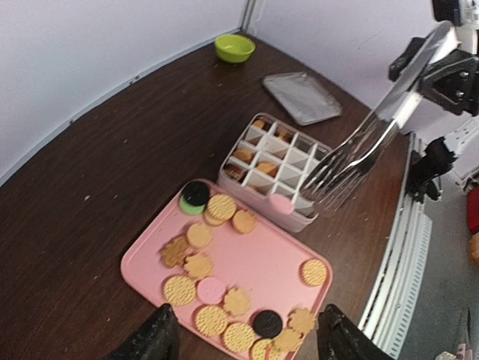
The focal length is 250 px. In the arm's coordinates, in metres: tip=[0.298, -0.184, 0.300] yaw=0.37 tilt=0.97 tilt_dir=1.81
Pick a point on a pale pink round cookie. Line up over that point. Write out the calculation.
Pale pink round cookie: at (210, 290)
Going straight down, the gripper lands at: (209, 321)
Error right in the image ≈ -0.001 m
Error up in the image ≈ 0.047 m
Image right, in the arm's axes = (cos(yaw), sin(yaw)) = (cos(0.37), sin(0.37)) = (0.932, 0.362)
Image up, in the arm's axes = (-sin(yaw), cos(yaw)) = (-0.362, 0.932)
Move = error right × image right + error up × image up = -0.001 × (0.932, 0.362) + 0.047 × (-0.362, 0.932) = (-0.018, 0.043) m
New position = tip + move = (0.298, -0.184) + (-0.018, 0.043) = (0.280, -0.141) m
Length of the move = √((-0.018)² + 0.043²) = 0.047 m
Lined up to begin with (within 0.02 m)? 0.047 ≥ 0.02, so no
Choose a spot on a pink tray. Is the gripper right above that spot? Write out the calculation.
Pink tray: at (260, 262)
Going straight down, the gripper lands at: (209, 321)
Error right in the image ≈ 0.078 m
Error up in the image ≈ 0.098 m
Image right, in the arm's axes = (cos(yaw), sin(yaw)) = (cos(0.37), sin(0.37)) = (0.932, 0.362)
Image up, in the arm's axes = (-sin(yaw), cos(yaw)) = (-0.362, 0.932)
Move = error right × image right + error up × image up = 0.078 × (0.932, 0.362) + 0.098 × (-0.362, 0.932) = (0.037, 0.120) m
New position = tip + move = (0.298, -0.184) + (0.037, 0.120) = (0.335, -0.064) m
Length of the move = √(0.037² + 0.120²) = 0.126 m
Lined up (within 0.02 m)? 0.126 ≥ 0.02, so no
